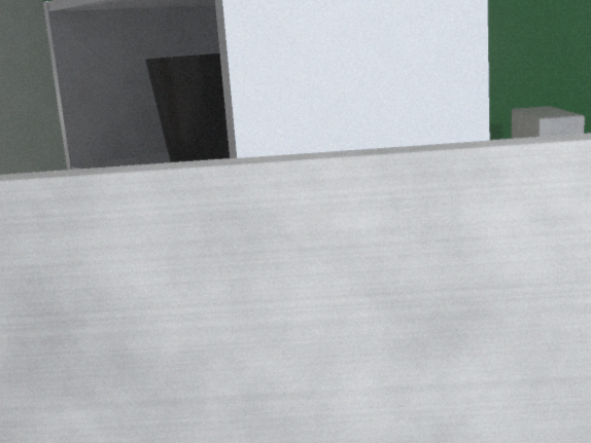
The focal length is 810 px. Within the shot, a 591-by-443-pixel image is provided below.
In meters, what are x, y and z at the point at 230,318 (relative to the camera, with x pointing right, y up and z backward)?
(-0.028, -0.042, -0.347)

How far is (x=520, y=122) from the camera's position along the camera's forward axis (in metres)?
2.794

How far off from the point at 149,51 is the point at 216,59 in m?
0.130

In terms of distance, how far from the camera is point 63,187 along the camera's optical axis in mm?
337

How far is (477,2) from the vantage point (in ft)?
2.218

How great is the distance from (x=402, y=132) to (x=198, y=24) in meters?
0.302

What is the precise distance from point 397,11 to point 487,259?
0.333 meters

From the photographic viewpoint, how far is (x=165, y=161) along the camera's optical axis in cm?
75.4

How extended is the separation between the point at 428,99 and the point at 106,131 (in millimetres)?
322

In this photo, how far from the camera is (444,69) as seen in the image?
661 mm

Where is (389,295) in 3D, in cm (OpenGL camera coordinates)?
(4.0, -3.2, -34.3)

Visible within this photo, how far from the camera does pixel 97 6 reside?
2.375 ft

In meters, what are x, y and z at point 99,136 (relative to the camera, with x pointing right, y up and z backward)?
(-0.191, 0.083, -0.785)

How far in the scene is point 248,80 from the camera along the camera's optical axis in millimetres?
543

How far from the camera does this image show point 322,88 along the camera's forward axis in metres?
0.584

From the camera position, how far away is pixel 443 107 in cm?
66.6

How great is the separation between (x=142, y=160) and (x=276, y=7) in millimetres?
275
